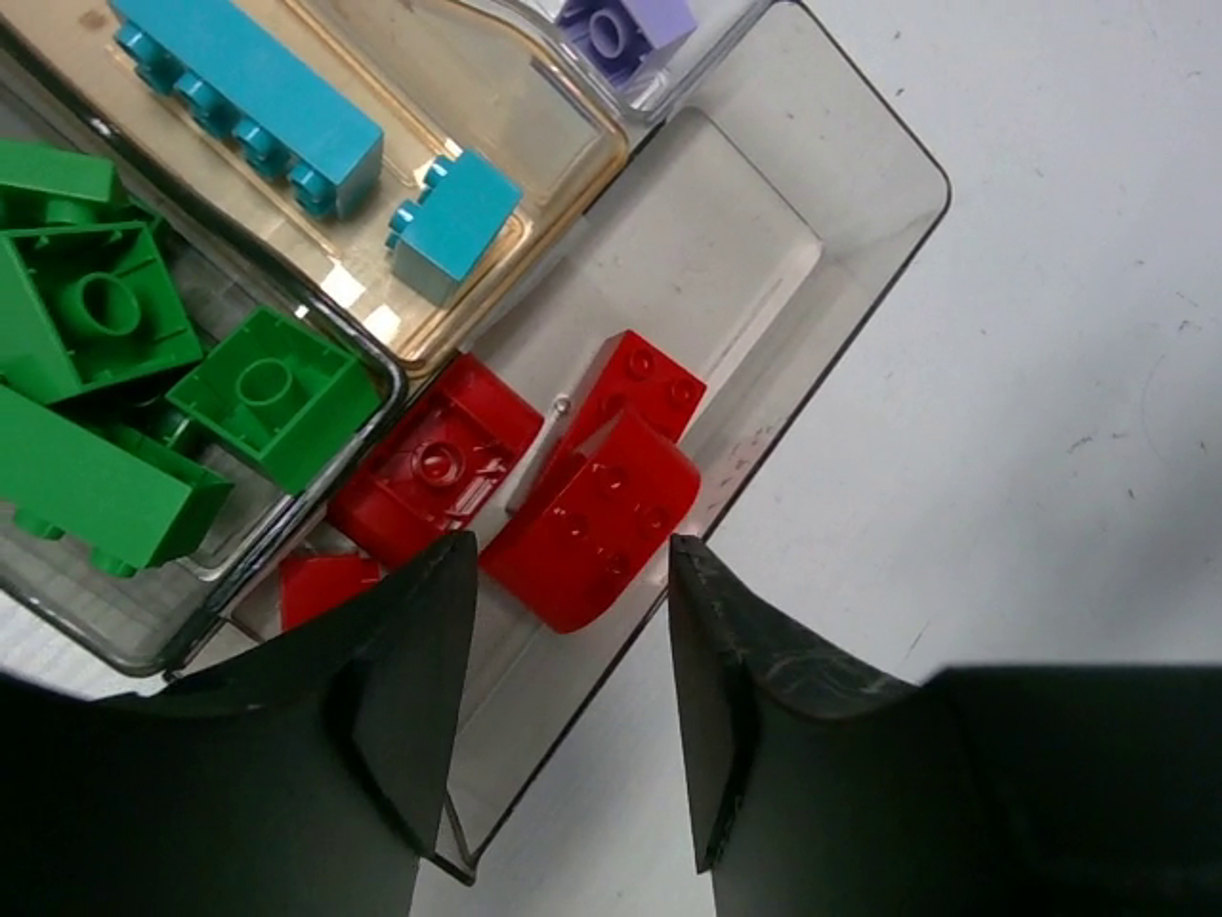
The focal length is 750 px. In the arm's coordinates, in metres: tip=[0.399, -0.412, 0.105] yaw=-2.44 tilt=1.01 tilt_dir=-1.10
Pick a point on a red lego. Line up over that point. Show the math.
Red lego: pixel (613, 497)
Spot straight below the gripper: (516, 545)
Offset right in the image ≈ 0.026 m
Offset up in the image ≈ 0.012 m
Image right, in the arm's axes = (cos(yaw), sin(yaw)) = (cos(-2.44), sin(-2.44)) = (-0.764, -0.645)
Image up, in the arm's axes = (-sin(yaw), cos(yaw)) = (0.645, -0.764)
Move = offset right * image right + offset up * image up = 0.026 * (-0.764, -0.645) + 0.012 * (0.645, -0.764) = (-0.012, -0.026) m
Target = tip + move = (0.399, -0.412) + (-0.012, -0.026) = (0.387, -0.438) m
Distance to move = sqrt((-0.012)^2 + (-0.026)^2) = 0.029 m
Already lined up (within 0.02 m)? 0.029 >= 0.02, so no
